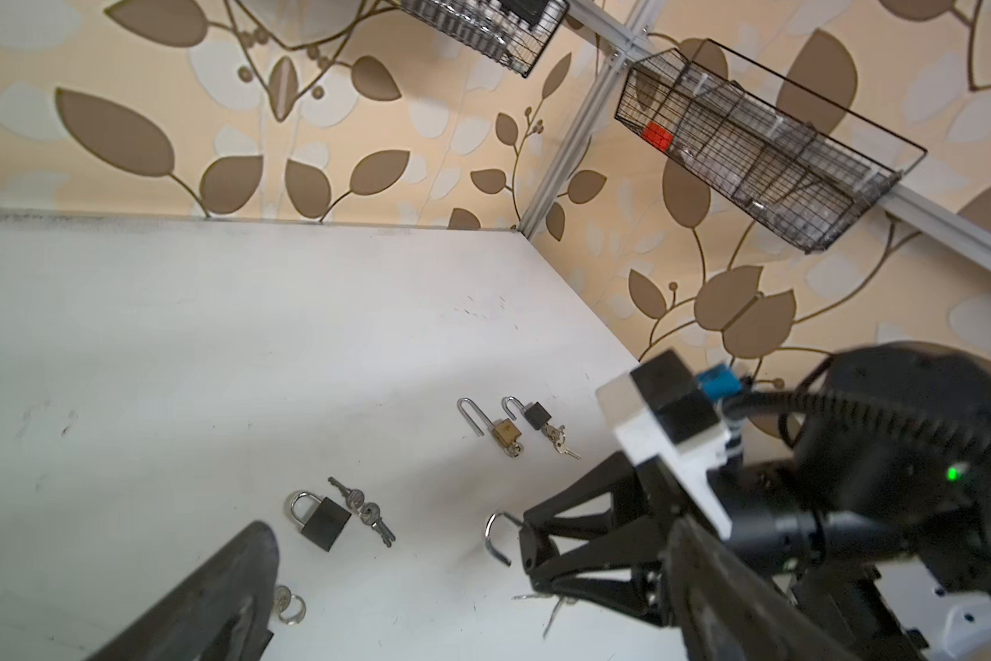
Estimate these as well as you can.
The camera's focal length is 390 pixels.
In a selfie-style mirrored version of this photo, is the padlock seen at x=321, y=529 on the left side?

No.

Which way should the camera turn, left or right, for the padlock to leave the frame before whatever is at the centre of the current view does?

Right.

